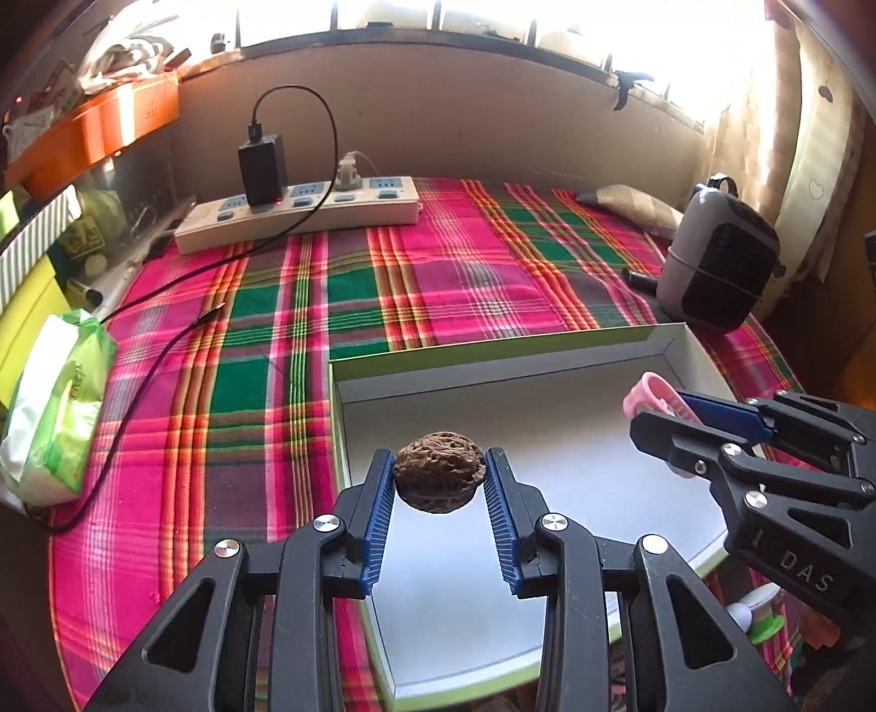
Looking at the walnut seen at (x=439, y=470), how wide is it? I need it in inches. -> Around 1.2 in, I'd say.
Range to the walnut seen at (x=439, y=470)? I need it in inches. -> 4.1 in.
